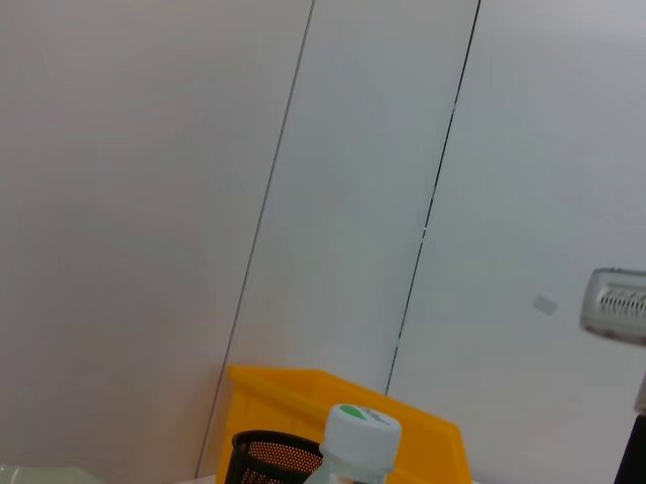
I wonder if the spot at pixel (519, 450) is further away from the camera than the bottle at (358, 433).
Yes.
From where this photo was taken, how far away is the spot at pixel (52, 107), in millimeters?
It's about 435mm away.
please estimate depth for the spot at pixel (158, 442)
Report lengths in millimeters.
The spot at pixel (158, 442) sits about 578mm away.
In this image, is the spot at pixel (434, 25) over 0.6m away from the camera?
Yes.
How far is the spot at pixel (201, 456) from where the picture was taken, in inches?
Around 24.8in.
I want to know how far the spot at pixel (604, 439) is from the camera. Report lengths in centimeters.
Somewhere near 82.6cm.
